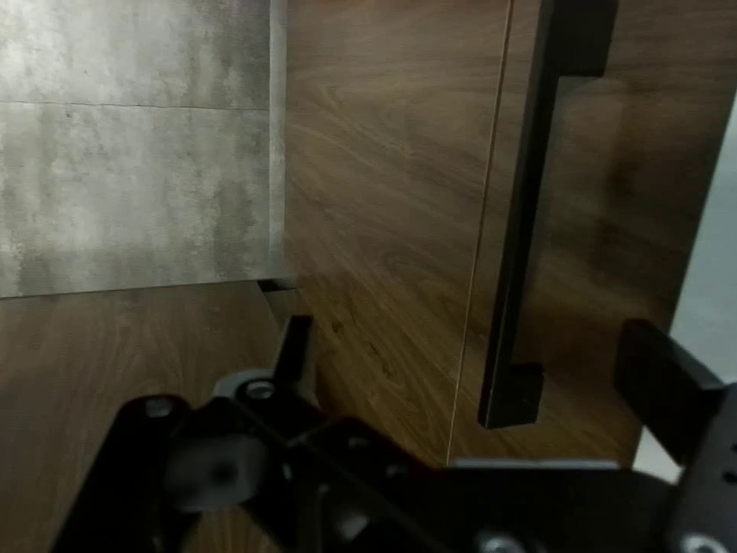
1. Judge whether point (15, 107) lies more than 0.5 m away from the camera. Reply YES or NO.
YES.
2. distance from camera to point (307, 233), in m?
Roughly 0.781 m.
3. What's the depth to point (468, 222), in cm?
Roughly 37.7 cm.
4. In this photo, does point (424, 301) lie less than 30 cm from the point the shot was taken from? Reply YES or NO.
NO.
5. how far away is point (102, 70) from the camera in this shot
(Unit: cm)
Roughly 82.8 cm.
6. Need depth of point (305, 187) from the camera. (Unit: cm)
Roughly 78.1 cm.
